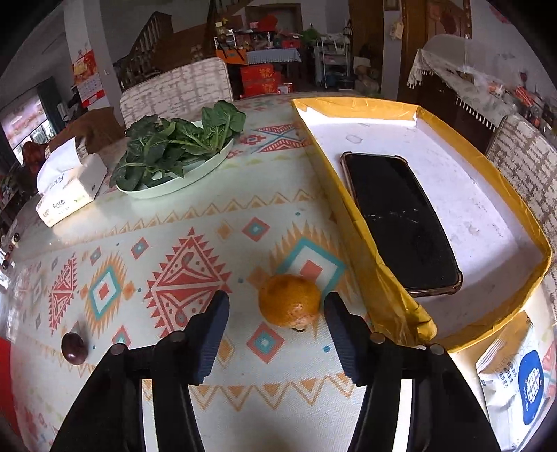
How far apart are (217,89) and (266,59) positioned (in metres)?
1.99

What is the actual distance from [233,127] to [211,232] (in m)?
0.12

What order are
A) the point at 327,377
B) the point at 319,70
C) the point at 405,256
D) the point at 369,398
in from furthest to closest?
the point at 319,70 > the point at 405,256 > the point at 327,377 > the point at 369,398

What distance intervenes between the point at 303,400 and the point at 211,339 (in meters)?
0.07

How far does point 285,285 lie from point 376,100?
12.63 inches

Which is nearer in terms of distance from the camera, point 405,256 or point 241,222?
point 405,256

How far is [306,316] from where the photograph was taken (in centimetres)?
10.4

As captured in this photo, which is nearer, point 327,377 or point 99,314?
point 327,377

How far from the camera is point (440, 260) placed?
11.9cm

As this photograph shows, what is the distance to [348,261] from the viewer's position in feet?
0.48

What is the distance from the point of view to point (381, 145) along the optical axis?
23.5 cm

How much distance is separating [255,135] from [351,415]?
32.2cm

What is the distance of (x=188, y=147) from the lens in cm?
18.9

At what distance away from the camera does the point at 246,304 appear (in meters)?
0.14

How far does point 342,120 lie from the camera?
0.28m

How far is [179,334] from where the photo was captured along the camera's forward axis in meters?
0.07

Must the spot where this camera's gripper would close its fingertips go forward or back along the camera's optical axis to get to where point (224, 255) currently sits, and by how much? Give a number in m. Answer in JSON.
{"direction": "forward", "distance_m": 0.031}

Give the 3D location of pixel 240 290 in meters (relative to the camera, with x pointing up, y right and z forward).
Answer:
(-0.034, -0.023, 0.141)

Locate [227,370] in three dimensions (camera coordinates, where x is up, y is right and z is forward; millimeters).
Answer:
(-78, -28, 109)

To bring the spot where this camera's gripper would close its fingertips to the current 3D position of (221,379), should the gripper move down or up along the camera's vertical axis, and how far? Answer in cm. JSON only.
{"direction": "down", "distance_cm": 4.7}

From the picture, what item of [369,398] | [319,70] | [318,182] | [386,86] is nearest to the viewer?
[369,398]

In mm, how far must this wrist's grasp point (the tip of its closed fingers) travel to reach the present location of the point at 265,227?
64

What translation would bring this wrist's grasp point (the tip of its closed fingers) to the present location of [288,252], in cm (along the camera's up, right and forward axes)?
(2.7, 0.8, 2.6)

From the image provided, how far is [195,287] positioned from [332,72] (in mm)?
3865

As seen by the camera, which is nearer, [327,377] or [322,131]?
[327,377]

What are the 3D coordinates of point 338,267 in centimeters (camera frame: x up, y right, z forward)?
(-1.9, 4.5, 14.4)

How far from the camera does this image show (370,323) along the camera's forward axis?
0.12 meters
